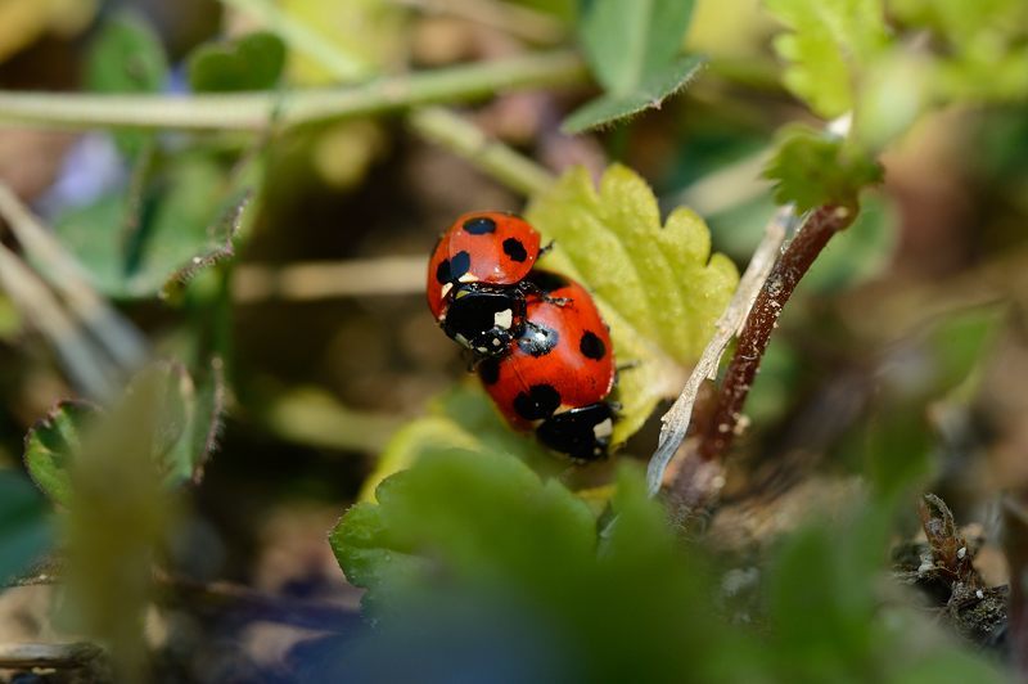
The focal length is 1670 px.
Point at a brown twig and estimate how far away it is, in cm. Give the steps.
Position in the image: (749, 359)
Edge pixels: (675, 516), (829, 205)
Apparent size = sqrt((829 - 675)^2 + (516 - 205)^2) = 347 px
Real size ≈ 1.2 cm
Distance = focal length * real size / apparent size = 1670 * 1.2 / 347 = 5.8 cm
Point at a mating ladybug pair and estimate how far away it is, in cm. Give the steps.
Position in the image: (524, 333)
Edge pixels: (455, 223), (604, 454)
Apparent size = sqrt((604 - 455)^2 + (454 - 223)^2) = 275 px
Real size ≈ 1.1 cm
Distance = focal length * real size / apparent size = 1670 * 1.1 / 275 = 6.7 cm
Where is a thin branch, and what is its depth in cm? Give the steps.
Position in the image: (716, 346)
Edge pixels: (646, 485), (790, 207)
Apparent size = sqrt((790 - 646)^2 + (485 - 207)^2) = 313 px
Real size ≈ 1.1 cm
Distance = focal length * real size / apparent size = 1670 * 1.1 / 313 = 5.9 cm
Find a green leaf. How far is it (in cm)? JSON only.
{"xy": [636, 279], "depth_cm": 6.4}
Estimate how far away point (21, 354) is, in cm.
8.0
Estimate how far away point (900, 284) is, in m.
0.091
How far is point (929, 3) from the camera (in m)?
0.075
